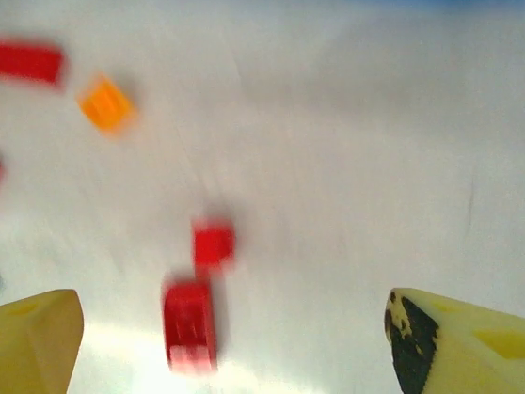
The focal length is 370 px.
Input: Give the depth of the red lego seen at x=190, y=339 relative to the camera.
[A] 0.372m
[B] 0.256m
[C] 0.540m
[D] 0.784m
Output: B
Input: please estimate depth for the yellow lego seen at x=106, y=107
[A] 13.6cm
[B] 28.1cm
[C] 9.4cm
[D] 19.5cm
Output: B
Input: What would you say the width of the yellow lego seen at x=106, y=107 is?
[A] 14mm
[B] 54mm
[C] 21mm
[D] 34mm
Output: D
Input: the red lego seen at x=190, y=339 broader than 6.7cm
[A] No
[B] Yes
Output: A
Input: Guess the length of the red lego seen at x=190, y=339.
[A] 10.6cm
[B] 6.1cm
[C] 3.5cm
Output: B
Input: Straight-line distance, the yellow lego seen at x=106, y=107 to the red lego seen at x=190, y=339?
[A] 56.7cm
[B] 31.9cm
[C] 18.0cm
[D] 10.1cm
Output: C
